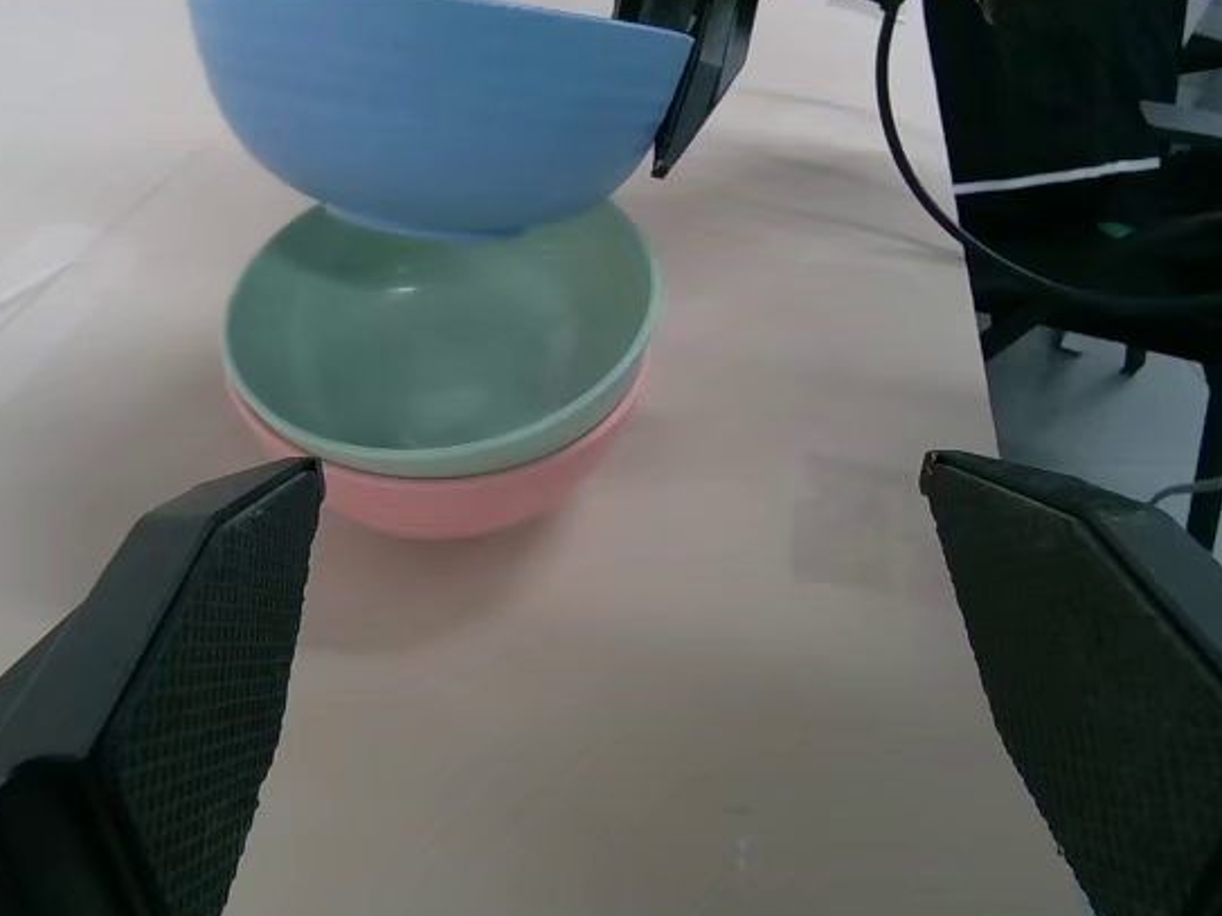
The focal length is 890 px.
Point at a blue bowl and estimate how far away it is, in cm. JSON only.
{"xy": [430, 111], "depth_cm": 19.7}
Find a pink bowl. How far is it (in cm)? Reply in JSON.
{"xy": [489, 503], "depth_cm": 23.2}
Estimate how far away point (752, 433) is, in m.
0.323
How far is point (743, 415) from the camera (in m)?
0.329
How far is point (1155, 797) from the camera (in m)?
0.065
